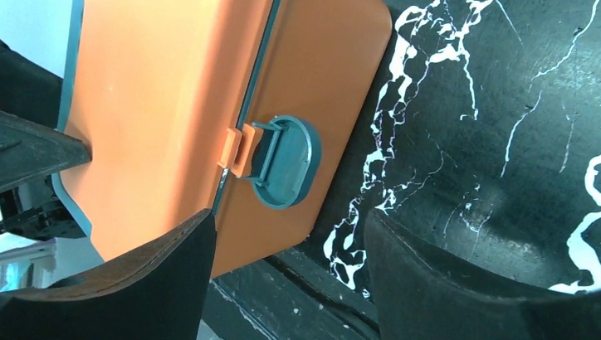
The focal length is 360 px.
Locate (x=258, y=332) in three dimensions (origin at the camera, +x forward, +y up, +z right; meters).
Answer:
(0.359, -0.163, -0.042)

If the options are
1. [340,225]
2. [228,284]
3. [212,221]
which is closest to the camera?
[212,221]

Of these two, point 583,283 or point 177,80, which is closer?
point 177,80

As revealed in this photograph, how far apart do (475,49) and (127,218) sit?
0.232 meters

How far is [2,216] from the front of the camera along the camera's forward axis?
362 millimetres

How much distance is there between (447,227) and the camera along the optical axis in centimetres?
24.5

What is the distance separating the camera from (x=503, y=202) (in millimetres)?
223

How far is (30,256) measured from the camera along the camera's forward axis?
2.286 ft

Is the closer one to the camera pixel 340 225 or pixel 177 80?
pixel 177 80

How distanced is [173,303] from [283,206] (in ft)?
0.309

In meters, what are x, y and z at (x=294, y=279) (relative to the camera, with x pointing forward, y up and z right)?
(0.334, -0.101, -0.006)

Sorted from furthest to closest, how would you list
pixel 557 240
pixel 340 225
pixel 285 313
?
pixel 285 313
pixel 340 225
pixel 557 240

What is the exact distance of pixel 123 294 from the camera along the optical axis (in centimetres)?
6.8

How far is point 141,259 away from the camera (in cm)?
9.0

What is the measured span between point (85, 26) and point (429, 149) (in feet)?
0.765

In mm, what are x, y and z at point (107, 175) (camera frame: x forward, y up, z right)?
(205, -3, -112)

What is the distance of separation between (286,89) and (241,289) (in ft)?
0.837

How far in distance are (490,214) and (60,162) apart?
0.866 feet

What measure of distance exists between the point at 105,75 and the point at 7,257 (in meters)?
0.671

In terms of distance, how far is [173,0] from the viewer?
0.522 feet

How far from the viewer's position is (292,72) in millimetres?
187

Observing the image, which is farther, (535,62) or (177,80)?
(535,62)

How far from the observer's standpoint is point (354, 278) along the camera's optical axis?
291 mm
